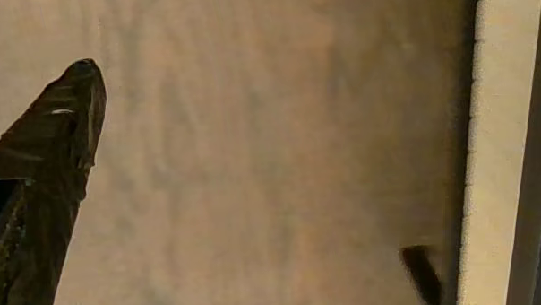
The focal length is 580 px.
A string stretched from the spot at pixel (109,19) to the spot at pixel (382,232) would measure twenty-seven centimetres.
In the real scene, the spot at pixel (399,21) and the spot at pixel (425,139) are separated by ten centimetres, point to point.
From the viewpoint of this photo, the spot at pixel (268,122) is forty-one centimetres away.
